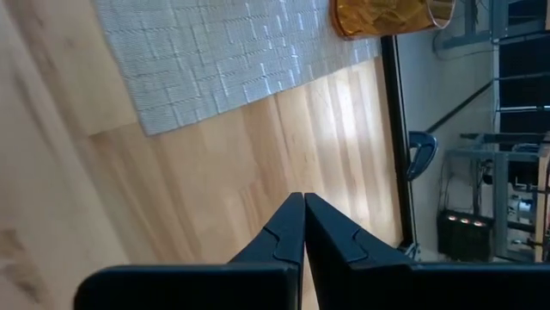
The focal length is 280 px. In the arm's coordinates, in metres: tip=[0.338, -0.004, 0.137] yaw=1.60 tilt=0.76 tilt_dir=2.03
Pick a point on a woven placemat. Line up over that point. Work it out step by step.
Woven placemat: pixel (210, 54)
Where the gripper would land: (167, 168)
Offset right in the image ~ 0.039 m
Offset up in the image ~ 0.097 m
Image right, in the arm's axes = (cos(yaw), sin(yaw)) = (cos(1.60), sin(1.60)) = (-0.029, 1.000)
Image up, in the arm's axes = (-sin(yaw), cos(yaw)) = (-1.000, -0.029)
Move = offset right * image right + offset up * image up = 0.039 * (-0.029, 1.000) + 0.097 * (-1.000, -0.029) = (-0.098, 0.036) m
Goal = tip + move = (0.338, -0.004) + (-0.098, 0.036) = (0.240, 0.032) m
Distance to move = sqrt((-0.098)**2 + 0.036**2) = 0.104 m
Already lined up (within 0.02 m)? 0.104 >= 0.02, so no
